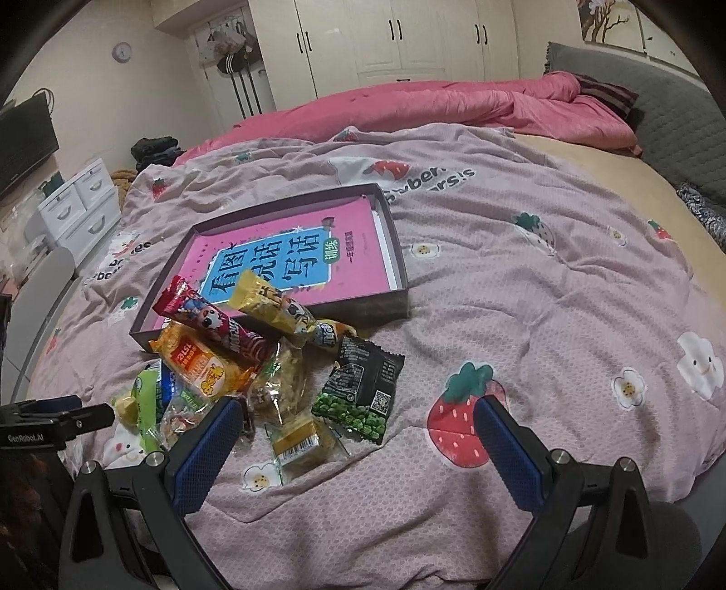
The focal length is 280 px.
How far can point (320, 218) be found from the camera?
37.0 cm

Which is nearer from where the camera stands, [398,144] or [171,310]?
[171,310]

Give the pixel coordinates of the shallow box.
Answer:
(396, 256)

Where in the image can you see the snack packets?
(254,363)

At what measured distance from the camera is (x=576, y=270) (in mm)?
242

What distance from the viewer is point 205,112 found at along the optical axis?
7.369 ft

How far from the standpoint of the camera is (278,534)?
0.443 ft

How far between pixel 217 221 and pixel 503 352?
16.71 inches

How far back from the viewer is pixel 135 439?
184 millimetres

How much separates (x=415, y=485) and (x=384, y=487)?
0.019 m

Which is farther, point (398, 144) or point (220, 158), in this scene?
point (220, 158)

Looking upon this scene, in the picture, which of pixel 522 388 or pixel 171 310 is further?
pixel 171 310

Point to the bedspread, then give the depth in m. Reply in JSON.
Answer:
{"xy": [522, 318], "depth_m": 0.203}

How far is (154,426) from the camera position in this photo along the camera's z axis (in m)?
0.178

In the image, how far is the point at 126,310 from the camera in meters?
0.322

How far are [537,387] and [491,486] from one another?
0.082m

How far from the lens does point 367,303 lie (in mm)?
223

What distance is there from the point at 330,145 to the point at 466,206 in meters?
0.387

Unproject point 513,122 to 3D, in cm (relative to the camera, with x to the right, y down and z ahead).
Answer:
(50.5, -63.9, 64.3)

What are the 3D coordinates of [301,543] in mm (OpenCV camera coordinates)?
(-37, 142, 130)
